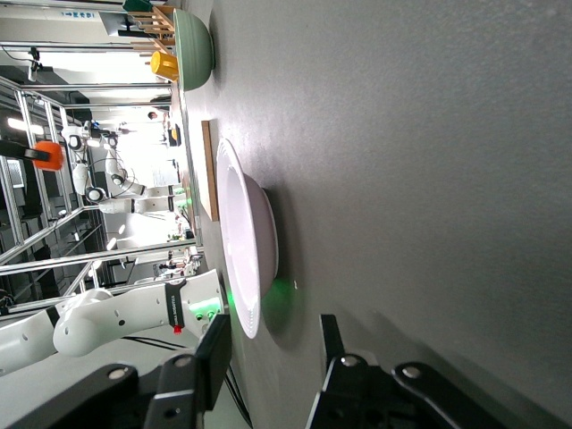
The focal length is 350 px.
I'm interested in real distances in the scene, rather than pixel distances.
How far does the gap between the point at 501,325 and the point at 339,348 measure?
54mm

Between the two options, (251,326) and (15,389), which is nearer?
(251,326)

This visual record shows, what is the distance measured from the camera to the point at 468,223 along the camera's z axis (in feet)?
0.383

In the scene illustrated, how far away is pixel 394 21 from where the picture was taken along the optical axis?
14.0 centimetres

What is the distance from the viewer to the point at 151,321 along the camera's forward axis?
2.813 feet

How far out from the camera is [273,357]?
43.6cm

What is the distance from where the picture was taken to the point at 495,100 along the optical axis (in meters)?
0.102

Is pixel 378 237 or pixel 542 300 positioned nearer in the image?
pixel 542 300

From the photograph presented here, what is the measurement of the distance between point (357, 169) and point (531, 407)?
0.120 m

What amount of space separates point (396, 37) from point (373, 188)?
0.066 m

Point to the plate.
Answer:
[247,246]

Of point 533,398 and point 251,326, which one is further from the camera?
point 251,326

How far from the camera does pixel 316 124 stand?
22.2cm

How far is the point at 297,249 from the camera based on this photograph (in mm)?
290

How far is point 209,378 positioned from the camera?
12.5 centimetres

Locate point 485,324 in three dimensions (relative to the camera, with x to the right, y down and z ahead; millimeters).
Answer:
(66, 37, 115)

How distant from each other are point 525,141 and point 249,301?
331mm

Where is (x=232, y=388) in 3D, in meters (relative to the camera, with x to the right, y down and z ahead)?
(-0.130, 0.400, 0.798)
